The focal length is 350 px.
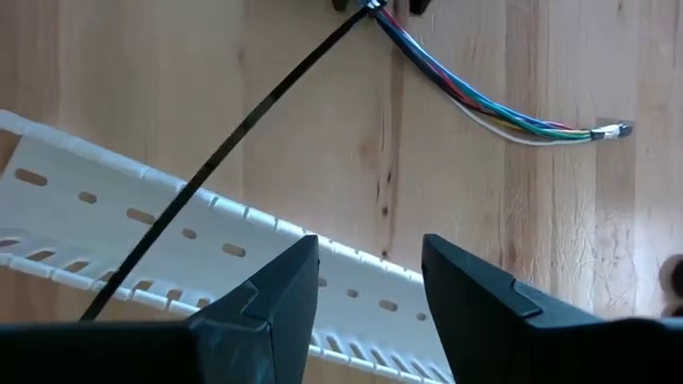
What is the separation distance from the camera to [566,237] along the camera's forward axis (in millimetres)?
258

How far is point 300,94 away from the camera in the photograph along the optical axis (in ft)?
0.65

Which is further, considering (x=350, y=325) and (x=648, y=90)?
(x=648, y=90)

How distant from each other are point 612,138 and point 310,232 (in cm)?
25.1

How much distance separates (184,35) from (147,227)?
0.336 ft

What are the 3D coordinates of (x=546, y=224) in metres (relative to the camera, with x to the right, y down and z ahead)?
(0.151, 0.023, 0.253)

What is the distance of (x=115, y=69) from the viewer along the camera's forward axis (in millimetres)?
172

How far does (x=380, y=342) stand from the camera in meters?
0.22

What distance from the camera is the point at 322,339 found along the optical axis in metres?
0.20

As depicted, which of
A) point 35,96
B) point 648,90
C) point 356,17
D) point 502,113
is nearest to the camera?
point 35,96

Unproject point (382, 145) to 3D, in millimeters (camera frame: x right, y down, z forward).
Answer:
(25, -29, 214)

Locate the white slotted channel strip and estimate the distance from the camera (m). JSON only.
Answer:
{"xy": [213, 240], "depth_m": 0.187}

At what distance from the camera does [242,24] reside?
190 millimetres

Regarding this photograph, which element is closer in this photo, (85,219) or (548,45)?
(85,219)

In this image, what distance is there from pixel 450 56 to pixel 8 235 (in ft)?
0.86

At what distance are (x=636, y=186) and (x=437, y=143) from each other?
188 mm

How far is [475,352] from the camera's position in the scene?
0.07m

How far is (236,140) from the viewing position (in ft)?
0.62
